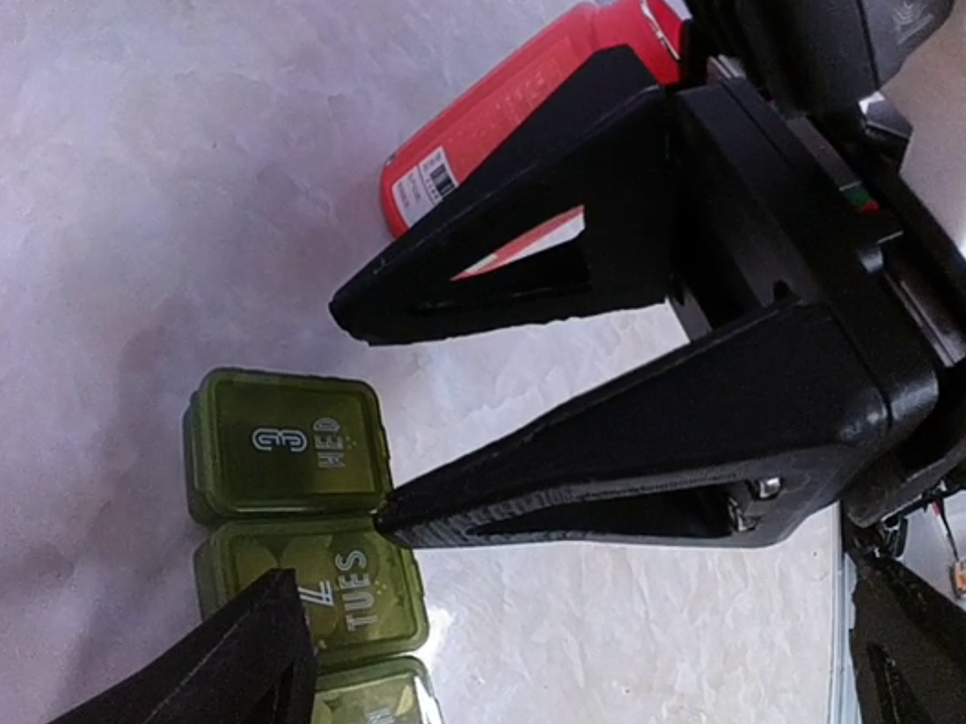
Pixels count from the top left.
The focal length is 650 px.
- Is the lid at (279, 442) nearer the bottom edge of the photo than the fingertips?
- no
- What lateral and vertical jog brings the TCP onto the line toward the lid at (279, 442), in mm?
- 57 millimeters to the left, then 11 millimeters up
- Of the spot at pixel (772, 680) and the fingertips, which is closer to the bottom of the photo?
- the spot at pixel (772, 680)
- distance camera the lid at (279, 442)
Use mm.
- 113 millimeters
